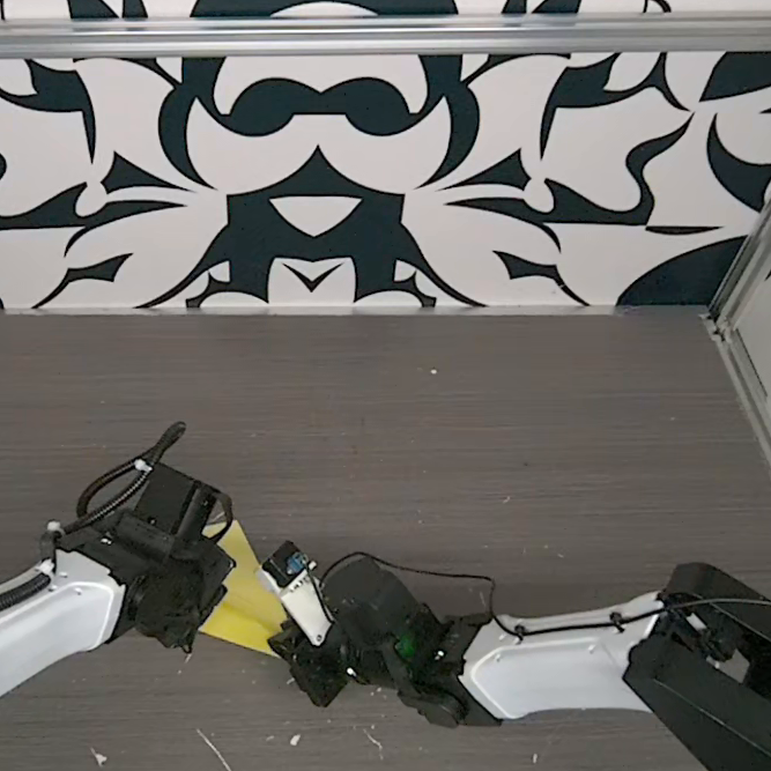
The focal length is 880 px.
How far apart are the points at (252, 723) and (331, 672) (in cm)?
12.4
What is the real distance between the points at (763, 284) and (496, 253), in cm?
37.1
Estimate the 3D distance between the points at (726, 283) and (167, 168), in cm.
80.7
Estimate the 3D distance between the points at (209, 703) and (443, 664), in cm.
30.9
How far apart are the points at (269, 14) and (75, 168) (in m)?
0.31
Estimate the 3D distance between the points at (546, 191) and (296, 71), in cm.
37.2
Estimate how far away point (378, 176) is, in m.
1.12
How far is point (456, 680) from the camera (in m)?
0.67
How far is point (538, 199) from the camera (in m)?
1.16
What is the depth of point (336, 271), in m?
1.24
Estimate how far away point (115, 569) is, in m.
0.64
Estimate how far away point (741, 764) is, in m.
0.48
